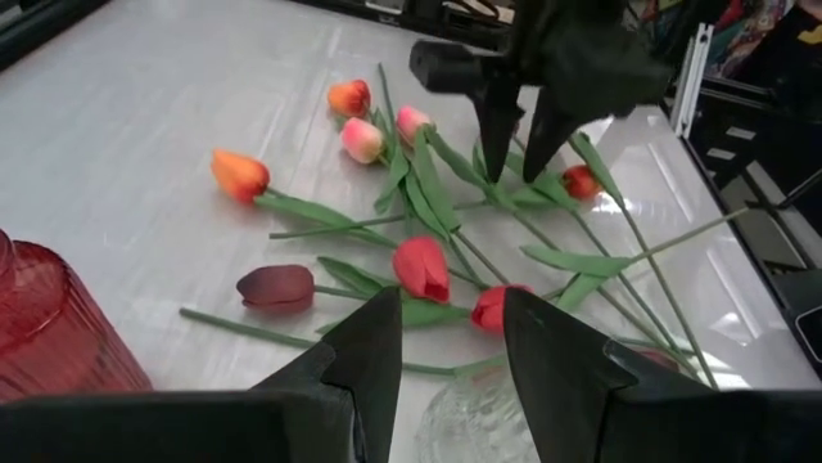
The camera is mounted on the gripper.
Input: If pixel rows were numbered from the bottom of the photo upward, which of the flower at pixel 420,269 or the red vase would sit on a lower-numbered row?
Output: the red vase
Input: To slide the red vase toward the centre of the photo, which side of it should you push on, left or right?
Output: left
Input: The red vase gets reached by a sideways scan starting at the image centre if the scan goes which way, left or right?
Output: left
